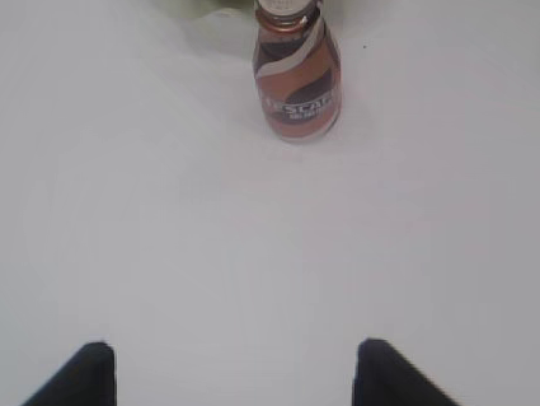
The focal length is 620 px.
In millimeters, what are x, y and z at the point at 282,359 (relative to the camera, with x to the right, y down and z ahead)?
(9, 108, 431)

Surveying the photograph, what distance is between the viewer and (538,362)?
1.357 ft

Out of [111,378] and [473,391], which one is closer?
[111,378]

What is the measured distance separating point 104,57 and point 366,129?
8.86 inches

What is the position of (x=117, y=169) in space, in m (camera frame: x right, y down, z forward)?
(-0.121, -0.026, 0.488)

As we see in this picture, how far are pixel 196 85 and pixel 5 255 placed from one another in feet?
0.66

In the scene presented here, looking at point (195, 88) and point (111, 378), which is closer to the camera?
point (111, 378)

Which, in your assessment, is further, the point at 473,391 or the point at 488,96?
the point at 488,96

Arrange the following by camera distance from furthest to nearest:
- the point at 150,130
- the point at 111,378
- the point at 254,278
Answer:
1. the point at 150,130
2. the point at 254,278
3. the point at 111,378

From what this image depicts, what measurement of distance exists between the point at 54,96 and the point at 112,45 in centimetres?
6.5

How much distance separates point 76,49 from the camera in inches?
20.69

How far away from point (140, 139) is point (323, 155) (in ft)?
0.48

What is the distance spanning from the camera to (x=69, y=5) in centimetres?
53.9

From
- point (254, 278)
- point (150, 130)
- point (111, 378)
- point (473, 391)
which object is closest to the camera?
point (111, 378)

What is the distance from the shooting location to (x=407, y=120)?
0.47m

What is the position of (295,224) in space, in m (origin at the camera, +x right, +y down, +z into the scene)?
(0.018, 0.016, 0.458)

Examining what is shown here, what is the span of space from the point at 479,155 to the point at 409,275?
100 millimetres

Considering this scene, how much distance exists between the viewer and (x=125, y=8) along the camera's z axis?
0.53 meters

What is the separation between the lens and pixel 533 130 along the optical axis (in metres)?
0.46

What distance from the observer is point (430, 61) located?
1.586 feet

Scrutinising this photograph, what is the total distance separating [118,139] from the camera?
496mm

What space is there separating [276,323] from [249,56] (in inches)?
8.36

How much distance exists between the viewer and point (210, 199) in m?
0.47
